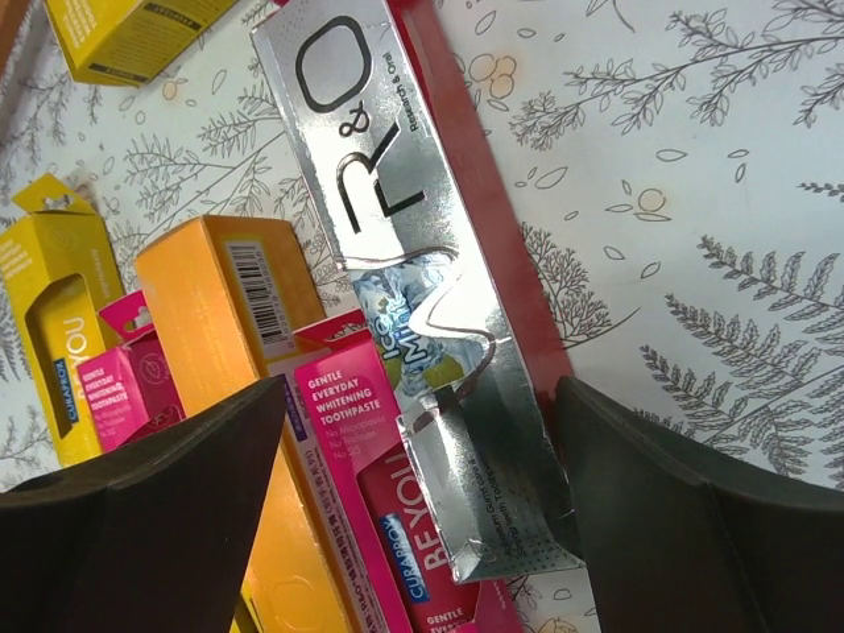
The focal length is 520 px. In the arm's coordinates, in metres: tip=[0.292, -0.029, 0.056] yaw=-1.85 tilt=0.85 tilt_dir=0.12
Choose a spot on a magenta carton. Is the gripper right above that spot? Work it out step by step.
Magenta carton: at (127, 383)
Spot straight below the gripper: (421, 387)
Gap right in the picture ≈ -0.141 m
Gap up in the picture ≈ -0.015 m
Picture right, in the arm's axes = (cos(yaw), sin(yaw)) = (cos(-1.85), sin(-1.85)) = (-0.276, -0.961)
Picture up, in the arm's axes = (-sin(yaw), cos(yaw)) = (0.961, -0.276)
Move = gap right × picture right + gap up × picture up = -0.141 × (-0.276, -0.961) + (-0.015) × (0.961, -0.276) = (0.025, 0.140) m
New position = tip + move = (0.292, -0.029) + (0.025, 0.140) = (0.317, 0.111) m
Distance to move = √(0.025² + 0.140²) = 0.142 m
Lined up (within 0.02 m)? 0.142 ≥ 0.02, so no
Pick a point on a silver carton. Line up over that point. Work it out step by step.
Silver carton: at (361, 132)
Spot straight below the gripper: (421, 387)
Gap right in the picture ≈ -0.018 m
Gap up in the picture ≈ 0.073 m
Picture right, in the arm's axes = (cos(yaw), sin(yaw)) = (cos(-1.85), sin(-1.85)) = (-0.276, -0.961)
Picture up, in the arm's axes = (-sin(yaw), cos(yaw)) = (0.961, -0.276)
Move = gap right × picture right + gap up × picture up = -0.018 × (-0.276, -0.961) + 0.073 × (0.961, -0.276) = (0.075, -0.003) m
New position = tip + move = (0.292, -0.029) + (0.075, -0.003) = (0.367, -0.032) m
Distance to move = √(0.075² + (-0.003)²) = 0.075 m
Lined up before the move (within 0.02 m)? 0.075 ≥ 0.02, so no
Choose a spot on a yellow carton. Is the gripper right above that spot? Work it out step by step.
Yellow carton: at (57, 260)
Spot straight below the gripper: (421, 387)
Gap right in the picture ≈ -0.193 m
Gap up in the picture ≈ 0.038 m
Picture right, in the arm's axes = (cos(yaw), sin(yaw)) = (cos(-1.85), sin(-1.85)) = (-0.276, -0.961)
Picture up, in the arm's axes = (-sin(yaw), cos(yaw)) = (0.961, -0.276)
Move = gap right × picture right + gap up × picture up = -0.193 × (-0.276, -0.961) + 0.038 × (0.961, -0.276) = (0.090, 0.175) m
New position = tip + move = (0.292, -0.029) + (0.090, 0.175) = (0.382, 0.146) m
Distance to move = √(0.090² + 0.175²) = 0.197 m
Lined up (within 0.02 m)? 0.197 ≥ 0.02, so no
